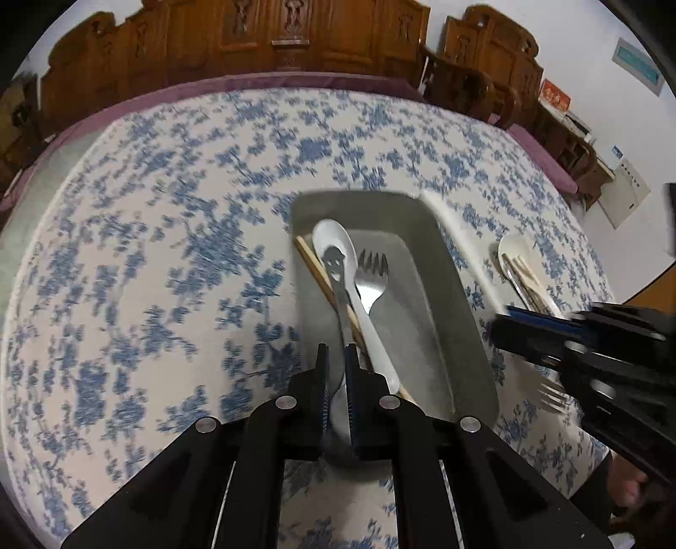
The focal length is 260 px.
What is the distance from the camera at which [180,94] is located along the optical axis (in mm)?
640

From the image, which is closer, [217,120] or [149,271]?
[149,271]

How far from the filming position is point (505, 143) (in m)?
0.494

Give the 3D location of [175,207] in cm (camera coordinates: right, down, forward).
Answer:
(-18.2, -9.0, 24.1)

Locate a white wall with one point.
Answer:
(592, 51)

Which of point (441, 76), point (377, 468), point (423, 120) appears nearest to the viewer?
point (377, 468)

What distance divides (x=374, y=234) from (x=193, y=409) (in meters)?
0.227

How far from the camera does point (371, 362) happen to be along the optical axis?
0.176 meters

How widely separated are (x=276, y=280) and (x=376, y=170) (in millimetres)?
203

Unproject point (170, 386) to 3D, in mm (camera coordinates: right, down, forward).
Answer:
(-130, 77, 161)

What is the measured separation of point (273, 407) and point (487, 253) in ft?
0.968

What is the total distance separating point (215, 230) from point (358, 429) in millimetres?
229

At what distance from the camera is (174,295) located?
196mm

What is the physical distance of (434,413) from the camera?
18.2 centimetres

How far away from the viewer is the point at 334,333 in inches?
7.92

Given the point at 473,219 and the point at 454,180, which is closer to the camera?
the point at 473,219

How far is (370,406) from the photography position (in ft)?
0.261

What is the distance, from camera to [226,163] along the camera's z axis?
28.5 centimetres
